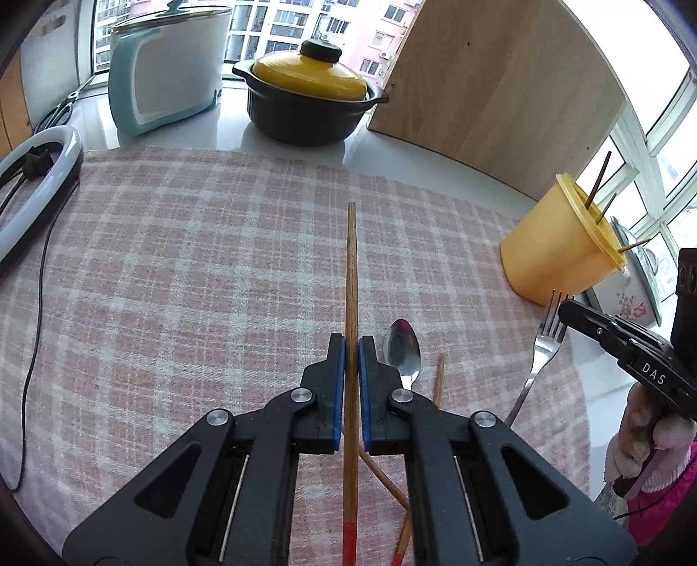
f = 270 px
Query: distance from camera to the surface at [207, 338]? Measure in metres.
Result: 0.159 metres.
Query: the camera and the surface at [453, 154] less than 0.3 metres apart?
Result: No.
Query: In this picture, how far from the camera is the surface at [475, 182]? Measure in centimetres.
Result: 41.9 centimetres.
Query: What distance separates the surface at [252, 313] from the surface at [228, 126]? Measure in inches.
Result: 9.9 inches.
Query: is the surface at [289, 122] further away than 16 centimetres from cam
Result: Yes.
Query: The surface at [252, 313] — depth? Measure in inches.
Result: 7.1 inches.
